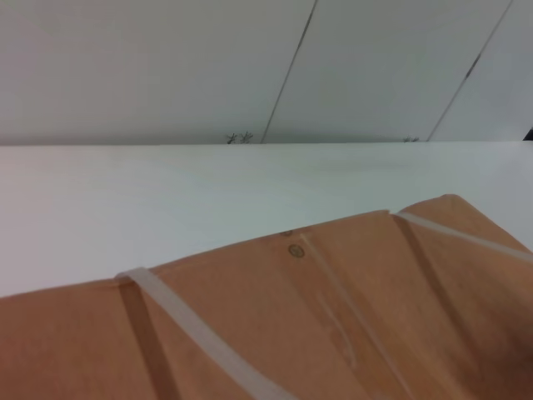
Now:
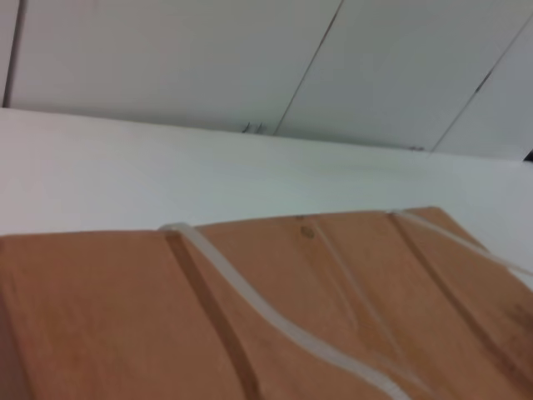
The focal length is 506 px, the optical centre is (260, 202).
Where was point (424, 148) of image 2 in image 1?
[419, 139]
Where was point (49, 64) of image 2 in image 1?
[16, 96]
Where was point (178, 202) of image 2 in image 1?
[163, 226]
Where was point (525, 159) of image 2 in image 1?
[525, 138]
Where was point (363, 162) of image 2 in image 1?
[357, 161]
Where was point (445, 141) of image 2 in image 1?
[441, 128]
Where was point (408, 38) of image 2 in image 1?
[390, 29]
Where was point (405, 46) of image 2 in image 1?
[388, 37]
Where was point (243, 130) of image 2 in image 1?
[228, 141]
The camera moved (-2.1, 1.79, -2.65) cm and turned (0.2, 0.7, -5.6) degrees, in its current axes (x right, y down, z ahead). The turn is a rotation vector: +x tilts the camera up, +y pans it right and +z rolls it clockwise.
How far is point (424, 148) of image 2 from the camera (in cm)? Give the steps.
Match in image 1: (419, 139)
Lens distortion: small
Without the rotation = (419, 139) rotated by (-0.2, -0.7, 5.6) degrees = (417, 156)
Disparity in y = 156 - 148 = 8 px, too small to triangulate
Depth by eye ≈ 102.7 cm
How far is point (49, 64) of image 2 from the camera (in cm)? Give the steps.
Match in image 1: (16, 96)
Lens distortion: small
Without the rotation = (16, 96) rotated by (-0.2, -0.7, 5.6) degrees = (20, 74)
Disparity in x = 20 - 49 = -29 px
Pixels from centre = 20 - 260 = -240 px
Depth = (focal length × move right - pixels from centre × move ahead) / disparity = (506 × (-2.1) - (-240) × (-2.65)) / (-29) = (-1062.6 - 636) / (-29) = -1698.6 / (-29) = 58.6 cm
